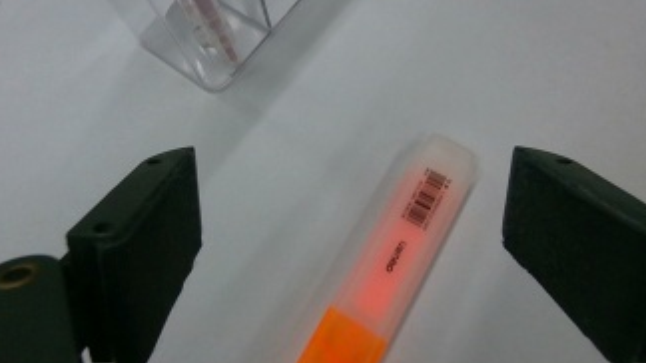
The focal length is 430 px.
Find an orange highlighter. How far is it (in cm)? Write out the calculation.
Pixel: (341, 356)
Edges: (361, 254), (418, 286)
Size in pixels = sqrt((418 - 361)^2 + (286 - 254)^2) = 65 px
Actual size: about 2.4 cm
Distance from the camera = focal length * actual size / size in pixels = 430 * 2.4 / 65 = 15.9 cm
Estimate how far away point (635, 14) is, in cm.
20.8
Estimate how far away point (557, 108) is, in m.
0.19
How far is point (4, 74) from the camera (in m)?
0.23
